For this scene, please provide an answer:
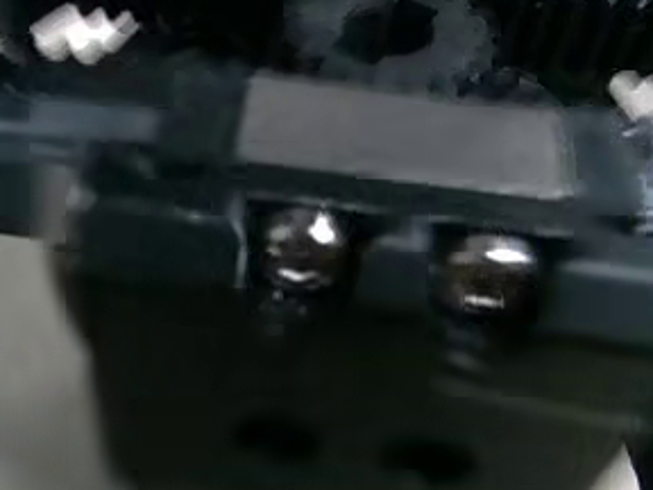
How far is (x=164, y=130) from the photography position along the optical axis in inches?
2.47

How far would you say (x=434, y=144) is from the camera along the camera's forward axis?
6.4cm

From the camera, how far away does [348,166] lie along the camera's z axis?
6.2 cm

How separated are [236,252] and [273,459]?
0.032 m

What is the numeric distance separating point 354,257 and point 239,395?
0.80 inches

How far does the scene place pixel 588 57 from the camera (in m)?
0.081

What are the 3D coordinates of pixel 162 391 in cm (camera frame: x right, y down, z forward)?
(-1.4, 1.2, 7.6)

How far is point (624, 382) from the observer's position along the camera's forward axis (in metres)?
0.072

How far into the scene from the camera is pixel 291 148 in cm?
6.3

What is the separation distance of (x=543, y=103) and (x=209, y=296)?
30mm

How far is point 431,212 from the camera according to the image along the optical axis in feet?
0.202

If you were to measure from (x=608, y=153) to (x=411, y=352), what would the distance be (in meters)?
0.020

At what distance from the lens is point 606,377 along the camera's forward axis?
7.1 centimetres

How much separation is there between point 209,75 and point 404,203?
1.7cm

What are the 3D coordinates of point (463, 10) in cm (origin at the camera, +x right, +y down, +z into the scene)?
(1.1, -2.0, 7.7)

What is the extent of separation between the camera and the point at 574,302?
0.209ft

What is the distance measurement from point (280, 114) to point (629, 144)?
0.086 feet

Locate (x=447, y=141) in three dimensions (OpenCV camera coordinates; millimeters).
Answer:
(8, -7, 65)
